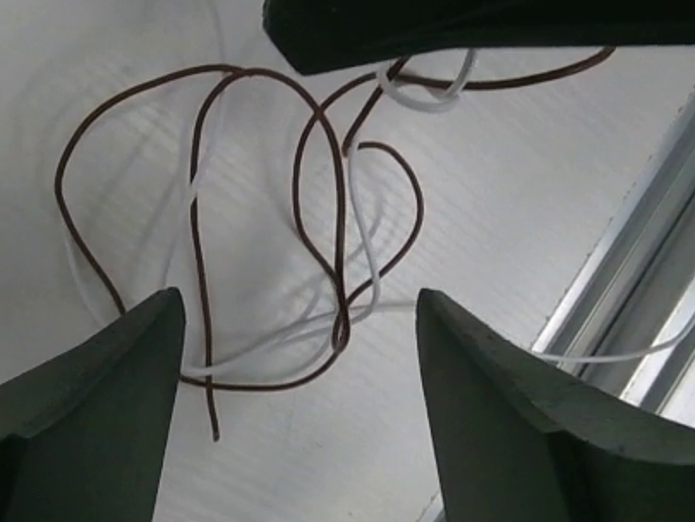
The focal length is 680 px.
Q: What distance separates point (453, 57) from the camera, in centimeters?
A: About 20.6 cm.
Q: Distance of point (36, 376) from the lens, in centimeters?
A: It's about 9.2 cm away.
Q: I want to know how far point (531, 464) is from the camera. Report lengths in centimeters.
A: That's 7.7 cm.
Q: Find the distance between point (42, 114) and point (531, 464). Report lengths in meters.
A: Around 0.152 m, point to point.
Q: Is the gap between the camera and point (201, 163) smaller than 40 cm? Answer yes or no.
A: yes
